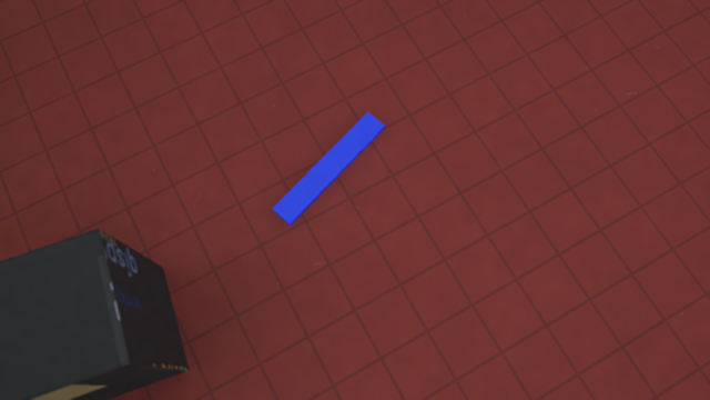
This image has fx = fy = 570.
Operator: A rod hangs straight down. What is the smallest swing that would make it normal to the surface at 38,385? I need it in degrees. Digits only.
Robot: 0
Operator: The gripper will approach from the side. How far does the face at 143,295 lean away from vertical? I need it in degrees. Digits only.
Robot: 0
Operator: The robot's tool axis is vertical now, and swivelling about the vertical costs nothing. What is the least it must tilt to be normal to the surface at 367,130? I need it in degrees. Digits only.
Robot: 0
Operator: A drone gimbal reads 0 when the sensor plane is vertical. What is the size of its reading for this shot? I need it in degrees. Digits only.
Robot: 72
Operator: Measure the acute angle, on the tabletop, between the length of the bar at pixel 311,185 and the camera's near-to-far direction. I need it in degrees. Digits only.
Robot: 43
